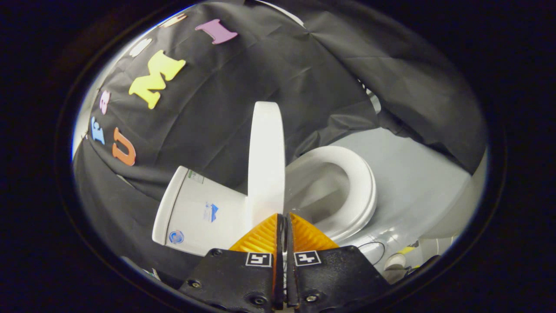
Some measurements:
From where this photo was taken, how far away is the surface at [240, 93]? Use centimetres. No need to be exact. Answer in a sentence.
The range from the camera to the surface at [240, 93] is 73 cm.
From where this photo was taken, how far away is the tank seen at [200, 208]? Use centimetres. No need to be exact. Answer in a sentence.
The range from the camera to the tank seen at [200, 208] is 38 cm.
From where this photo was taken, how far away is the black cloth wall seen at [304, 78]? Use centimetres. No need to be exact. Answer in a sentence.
The range from the camera to the black cloth wall seen at [304, 78] is 74 cm.
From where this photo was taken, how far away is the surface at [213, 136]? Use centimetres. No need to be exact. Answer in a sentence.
The range from the camera to the surface at [213, 136] is 84 cm.
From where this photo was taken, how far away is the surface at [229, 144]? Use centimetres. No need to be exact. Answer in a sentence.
The range from the camera to the surface at [229, 144] is 93 cm.
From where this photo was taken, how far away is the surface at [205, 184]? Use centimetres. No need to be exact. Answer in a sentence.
The range from the camera to the surface at [205, 184] is 48 cm.
